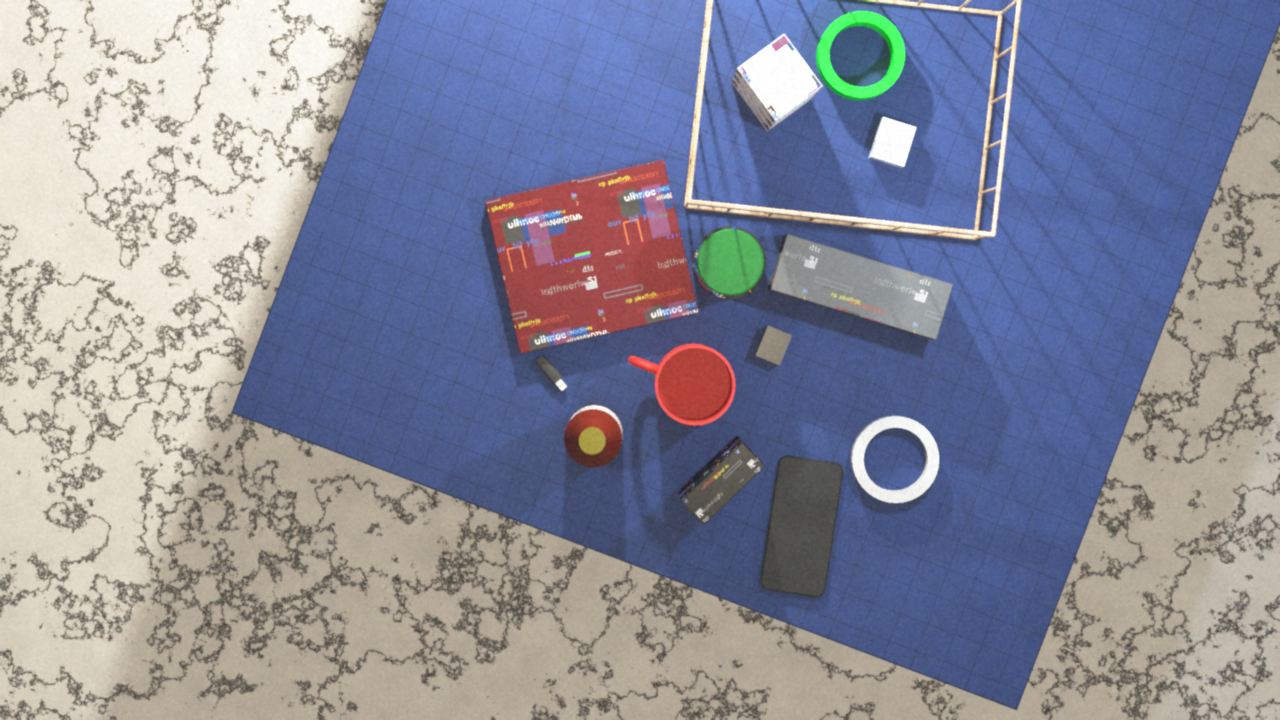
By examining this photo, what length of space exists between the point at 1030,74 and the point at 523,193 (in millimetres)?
615

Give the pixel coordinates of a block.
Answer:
(773,345)

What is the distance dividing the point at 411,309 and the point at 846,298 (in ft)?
1.69

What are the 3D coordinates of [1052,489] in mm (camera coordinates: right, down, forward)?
(489, 154, 3309)

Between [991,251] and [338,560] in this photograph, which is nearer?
[991,251]

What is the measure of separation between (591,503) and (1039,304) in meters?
0.58

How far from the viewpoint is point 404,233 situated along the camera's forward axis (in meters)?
3.30

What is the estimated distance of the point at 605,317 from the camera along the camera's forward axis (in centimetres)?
328.2

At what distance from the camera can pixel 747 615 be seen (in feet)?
12.86

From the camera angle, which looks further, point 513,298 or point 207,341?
point 207,341

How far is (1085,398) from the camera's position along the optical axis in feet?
10.85

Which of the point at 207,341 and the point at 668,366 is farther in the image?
the point at 207,341

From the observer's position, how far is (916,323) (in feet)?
10.58

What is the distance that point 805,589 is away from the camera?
3.30 metres

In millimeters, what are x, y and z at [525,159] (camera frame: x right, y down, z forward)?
(-135, -237, 3300)

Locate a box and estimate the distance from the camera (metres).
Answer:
(720, 480), 3.139 metres

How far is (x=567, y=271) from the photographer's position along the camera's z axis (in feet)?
10.76

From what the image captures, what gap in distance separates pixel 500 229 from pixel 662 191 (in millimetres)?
196

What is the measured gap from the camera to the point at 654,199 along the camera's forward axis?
327.9cm
